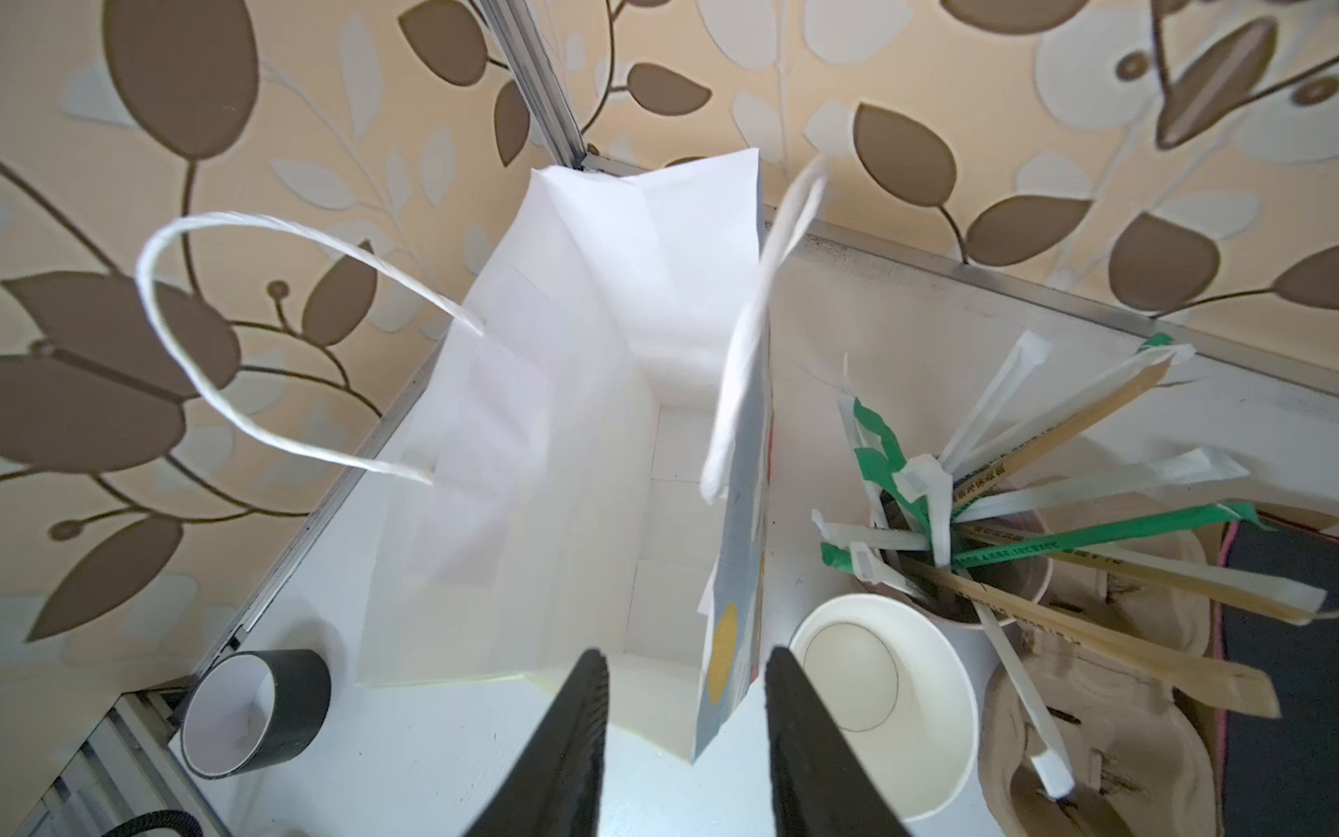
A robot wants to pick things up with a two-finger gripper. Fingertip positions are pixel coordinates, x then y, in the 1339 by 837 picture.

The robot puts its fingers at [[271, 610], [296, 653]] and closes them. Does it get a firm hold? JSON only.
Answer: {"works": false, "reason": "finger_hits_object"}

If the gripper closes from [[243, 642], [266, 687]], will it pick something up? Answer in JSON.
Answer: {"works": true}

